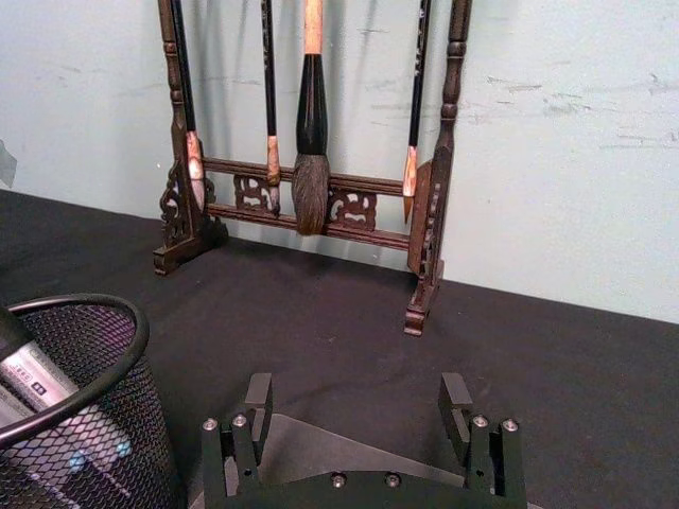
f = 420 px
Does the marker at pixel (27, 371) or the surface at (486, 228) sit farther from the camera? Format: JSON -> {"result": "surface at (486, 228)"}
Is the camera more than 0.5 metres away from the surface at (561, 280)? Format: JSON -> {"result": false}
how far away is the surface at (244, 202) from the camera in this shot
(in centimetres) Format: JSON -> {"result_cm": 40.3}
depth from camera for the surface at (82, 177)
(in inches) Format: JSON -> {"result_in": 22.8}
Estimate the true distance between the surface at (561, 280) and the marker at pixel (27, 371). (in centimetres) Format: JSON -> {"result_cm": 37.1}
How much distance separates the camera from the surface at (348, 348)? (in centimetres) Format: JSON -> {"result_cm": 30.6}
